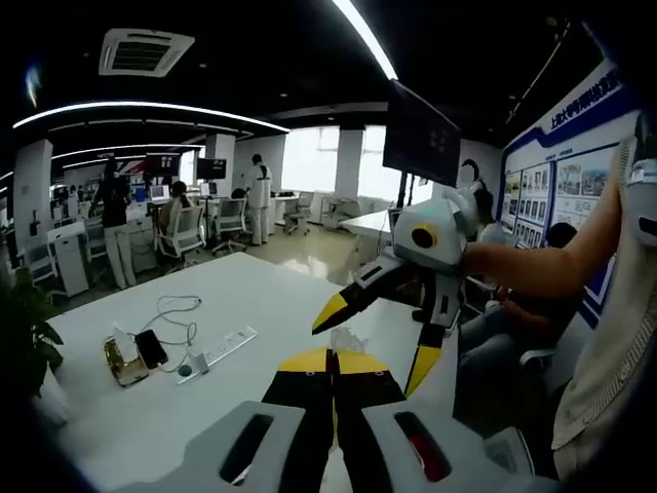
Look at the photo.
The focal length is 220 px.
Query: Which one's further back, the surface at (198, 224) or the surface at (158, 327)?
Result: surface at (198, 224)
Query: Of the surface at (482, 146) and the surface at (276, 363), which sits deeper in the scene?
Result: surface at (482, 146)
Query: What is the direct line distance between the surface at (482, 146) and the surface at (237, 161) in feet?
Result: 23
